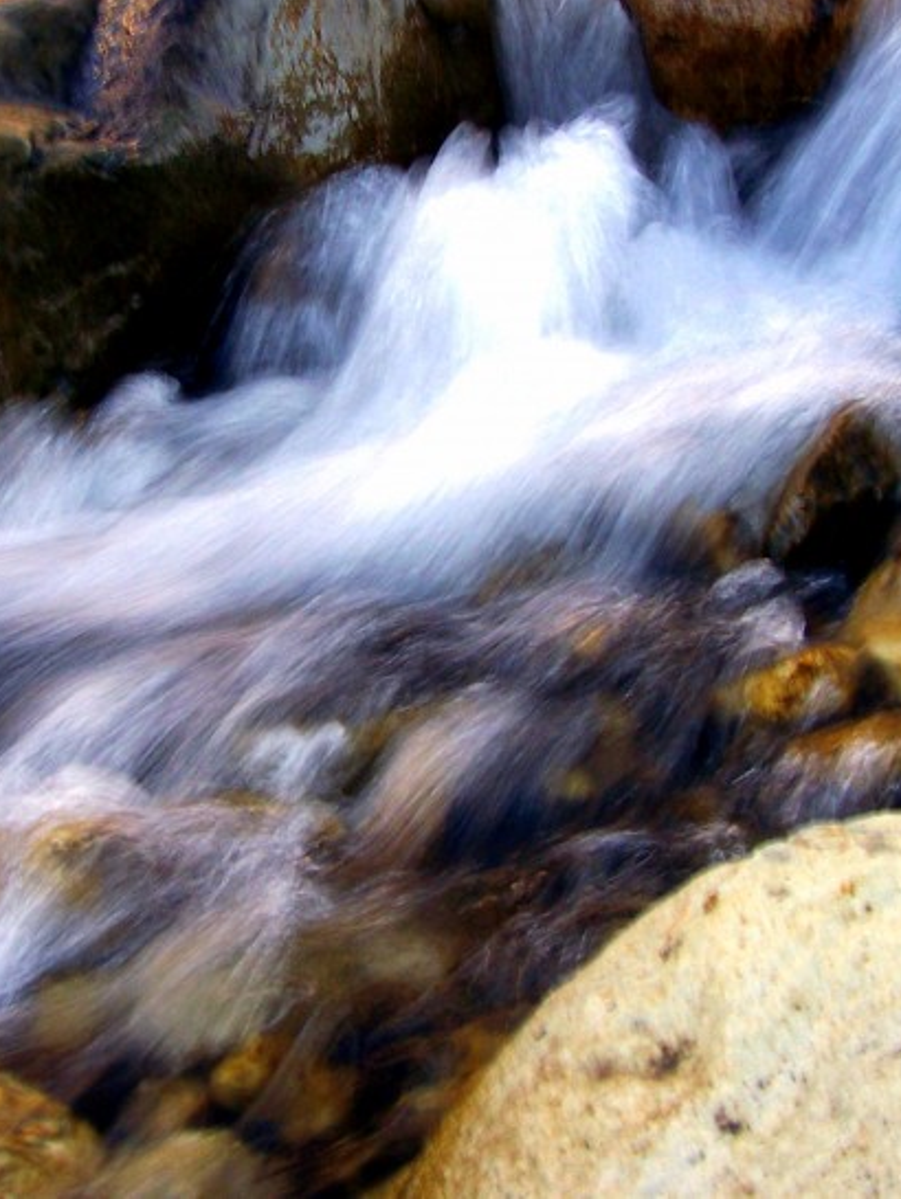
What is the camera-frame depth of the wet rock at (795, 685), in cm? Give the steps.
Edges: (724, 709), (866, 664)
Actual size across the line of sight ≈ 26.3 cm
Apparent size = √((866 − 724)² + (709 − 664)²) = 149 px
Focal length ≈ 1670 px
Depth = focal length × actual size / apparent size = 1670 × 26.3 / 149 = 294.8 cm
